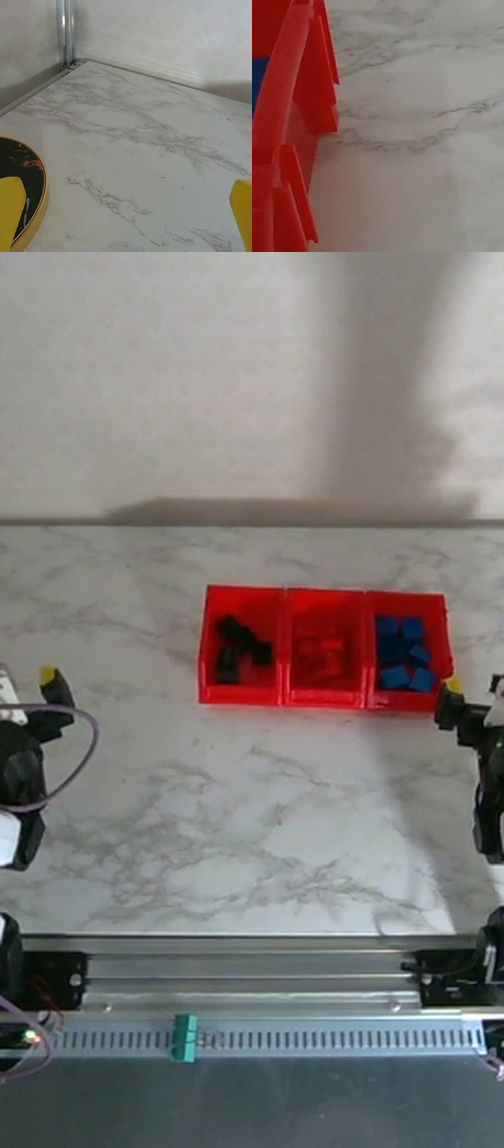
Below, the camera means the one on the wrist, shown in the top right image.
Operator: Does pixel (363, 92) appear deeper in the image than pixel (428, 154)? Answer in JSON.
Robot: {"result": true}
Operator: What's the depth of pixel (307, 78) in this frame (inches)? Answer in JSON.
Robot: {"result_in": 9.0}
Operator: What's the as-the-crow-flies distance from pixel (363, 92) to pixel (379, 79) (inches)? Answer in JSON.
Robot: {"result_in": 0.6}
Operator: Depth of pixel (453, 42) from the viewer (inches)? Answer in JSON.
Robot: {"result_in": 12.4}
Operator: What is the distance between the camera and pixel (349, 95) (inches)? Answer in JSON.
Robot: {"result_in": 11.2}
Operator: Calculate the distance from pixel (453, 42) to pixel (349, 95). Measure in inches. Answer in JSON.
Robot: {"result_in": 3.1}
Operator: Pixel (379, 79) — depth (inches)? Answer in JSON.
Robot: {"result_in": 11.6}
